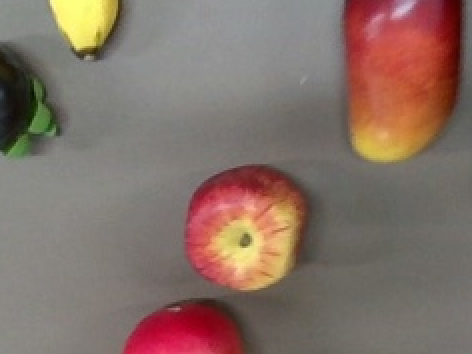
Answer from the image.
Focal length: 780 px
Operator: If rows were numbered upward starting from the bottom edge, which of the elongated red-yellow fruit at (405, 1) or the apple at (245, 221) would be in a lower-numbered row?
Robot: The apple
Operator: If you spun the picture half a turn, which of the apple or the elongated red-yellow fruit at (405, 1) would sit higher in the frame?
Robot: The apple
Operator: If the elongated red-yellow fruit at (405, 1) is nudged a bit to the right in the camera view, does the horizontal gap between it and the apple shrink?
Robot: No
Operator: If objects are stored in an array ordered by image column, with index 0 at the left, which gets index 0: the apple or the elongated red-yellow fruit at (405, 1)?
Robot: The apple
